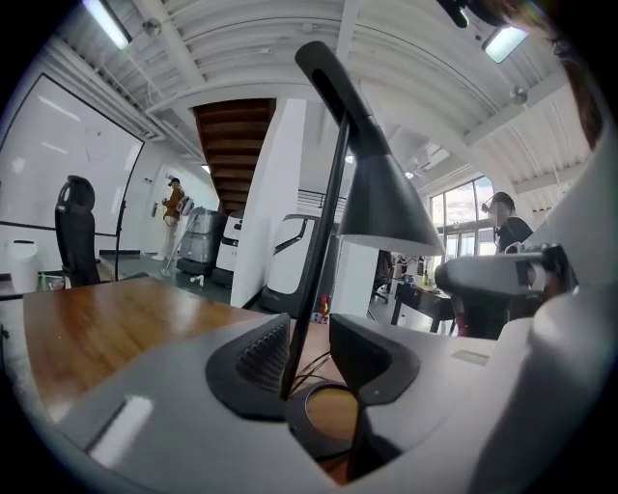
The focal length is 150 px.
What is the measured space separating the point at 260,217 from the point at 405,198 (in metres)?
1.33

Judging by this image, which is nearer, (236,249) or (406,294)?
(406,294)

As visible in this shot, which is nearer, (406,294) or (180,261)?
(406,294)

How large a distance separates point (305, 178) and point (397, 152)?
4262 mm

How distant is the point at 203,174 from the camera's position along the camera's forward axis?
340.3 centimetres

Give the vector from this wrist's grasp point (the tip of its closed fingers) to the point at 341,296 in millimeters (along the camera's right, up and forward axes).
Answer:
(212, -303, 838)

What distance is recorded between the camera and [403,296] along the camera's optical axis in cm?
105.1

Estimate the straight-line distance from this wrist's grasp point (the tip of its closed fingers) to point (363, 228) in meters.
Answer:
0.09

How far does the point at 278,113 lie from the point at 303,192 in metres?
5.79

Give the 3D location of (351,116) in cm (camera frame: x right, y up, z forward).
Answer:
(4.7, 14.1, 12.5)

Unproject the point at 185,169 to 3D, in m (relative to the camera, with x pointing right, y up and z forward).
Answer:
(-3.093, 1.898, 2.769)

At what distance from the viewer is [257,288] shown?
156.4cm

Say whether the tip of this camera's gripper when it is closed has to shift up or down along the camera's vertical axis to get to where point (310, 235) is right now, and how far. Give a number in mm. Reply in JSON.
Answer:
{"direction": "up", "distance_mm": 138}

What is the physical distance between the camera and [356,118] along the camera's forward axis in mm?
126

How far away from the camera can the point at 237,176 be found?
2.33m

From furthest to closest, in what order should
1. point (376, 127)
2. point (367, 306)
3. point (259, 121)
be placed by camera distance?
point (259, 121), point (367, 306), point (376, 127)

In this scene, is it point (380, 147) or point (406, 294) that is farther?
point (406, 294)

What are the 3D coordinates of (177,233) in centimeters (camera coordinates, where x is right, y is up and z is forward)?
(-281.1, 24.8, 248.0)

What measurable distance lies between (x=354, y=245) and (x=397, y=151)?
6571mm

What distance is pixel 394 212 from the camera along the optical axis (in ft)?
0.41

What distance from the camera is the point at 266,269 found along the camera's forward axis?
6.087 feet

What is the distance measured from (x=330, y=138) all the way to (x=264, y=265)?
223.92 inches

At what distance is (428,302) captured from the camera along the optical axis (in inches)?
30.77

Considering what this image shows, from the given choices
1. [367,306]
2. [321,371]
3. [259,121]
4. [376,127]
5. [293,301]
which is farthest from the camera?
[259,121]

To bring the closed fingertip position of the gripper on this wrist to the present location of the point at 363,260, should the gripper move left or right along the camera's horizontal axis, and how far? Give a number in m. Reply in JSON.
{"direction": "right", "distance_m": 0.363}

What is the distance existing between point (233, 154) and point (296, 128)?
117.9 cm

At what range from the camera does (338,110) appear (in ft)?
0.41
